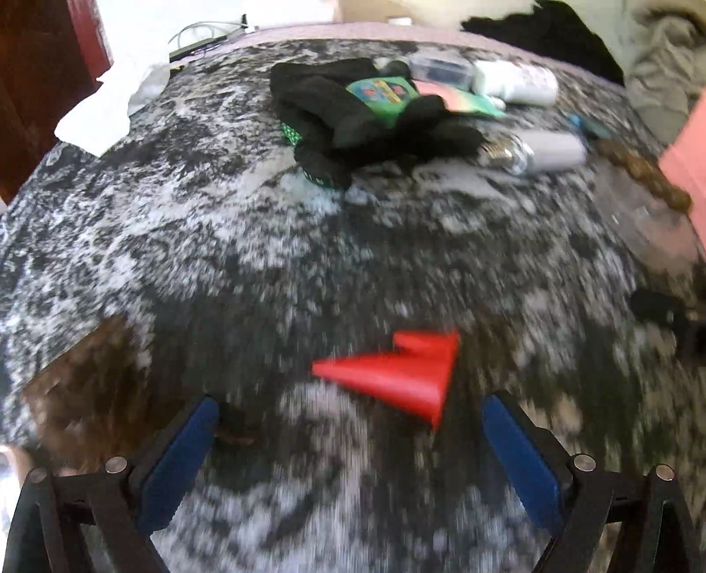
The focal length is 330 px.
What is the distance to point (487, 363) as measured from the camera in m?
0.118

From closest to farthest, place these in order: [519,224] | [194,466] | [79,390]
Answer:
[194,466] → [79,390] → [519,224]

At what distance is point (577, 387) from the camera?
11.0 centimetres

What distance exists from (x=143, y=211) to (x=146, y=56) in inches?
7.76

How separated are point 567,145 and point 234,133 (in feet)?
0.743

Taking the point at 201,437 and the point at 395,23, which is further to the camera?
the point at 395,23

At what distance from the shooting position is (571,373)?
113mm

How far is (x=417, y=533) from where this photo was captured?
88mm

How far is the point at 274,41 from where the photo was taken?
1.049ft

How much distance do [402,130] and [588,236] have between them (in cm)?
12.2

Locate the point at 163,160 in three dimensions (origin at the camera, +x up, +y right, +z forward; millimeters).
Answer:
(95, -131, 185)

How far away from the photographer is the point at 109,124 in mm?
201

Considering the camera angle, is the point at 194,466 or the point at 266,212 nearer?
the point at 194,466

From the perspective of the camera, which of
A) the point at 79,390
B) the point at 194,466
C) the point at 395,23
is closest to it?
the point at 194,466

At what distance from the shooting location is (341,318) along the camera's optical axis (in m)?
0.127

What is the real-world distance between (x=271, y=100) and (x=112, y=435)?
247 mm

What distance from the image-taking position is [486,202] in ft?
0.533

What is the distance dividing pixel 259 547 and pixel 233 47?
1.666 ft

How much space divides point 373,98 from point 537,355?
0.598ft

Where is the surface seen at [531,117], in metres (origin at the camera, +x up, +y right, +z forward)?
(0.158, 0.155, 0.225)

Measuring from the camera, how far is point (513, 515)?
0.088 metres

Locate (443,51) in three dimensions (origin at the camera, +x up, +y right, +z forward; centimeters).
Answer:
(29.3, 10.7, 30.0)

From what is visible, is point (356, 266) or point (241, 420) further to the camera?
point (356, 266)
